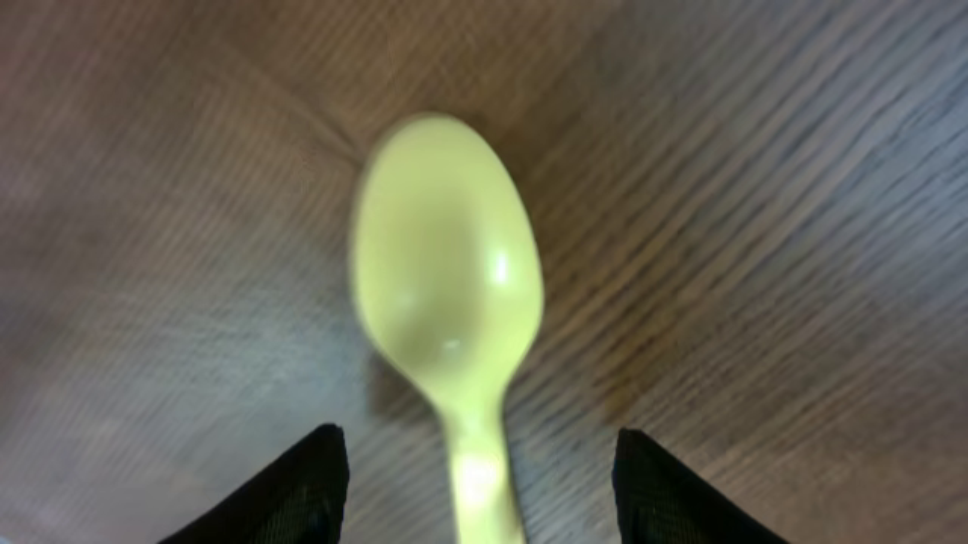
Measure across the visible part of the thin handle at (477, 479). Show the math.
Real span: about 1.3 cm
Endpoints: (452, 484), (510, 473)
Span in the image = sqrt((510 - 452)^2 + (484 - 473)^2) = 59 px
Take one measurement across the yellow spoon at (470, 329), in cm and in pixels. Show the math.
Real span: about 3.3 cm
Endpoints: (366, 329), (536, 329)
Span in the image = 536 - 366 = 170 px
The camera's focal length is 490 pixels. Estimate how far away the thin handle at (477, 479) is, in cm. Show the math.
Distance = focal length * real span / span in the image = 490 * 1.3 / 59 = 10.8 cm
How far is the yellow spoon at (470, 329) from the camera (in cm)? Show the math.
Distance = focal length * real span / span in the image = 490 * 3.3 / 170 = 9.5 cm
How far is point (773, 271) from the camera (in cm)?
9.2
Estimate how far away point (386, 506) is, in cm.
11.3
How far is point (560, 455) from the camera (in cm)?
10.6
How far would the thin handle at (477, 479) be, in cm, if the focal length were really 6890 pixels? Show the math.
Distance = focal length * real span / span in the image = 6890 * 1.3 / 59 = 151.8 cm
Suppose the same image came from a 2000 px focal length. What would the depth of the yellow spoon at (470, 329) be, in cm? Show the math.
Distance = focal length * real span / span in the image = 2000 * 3.3 / 170 = 38.8 cm
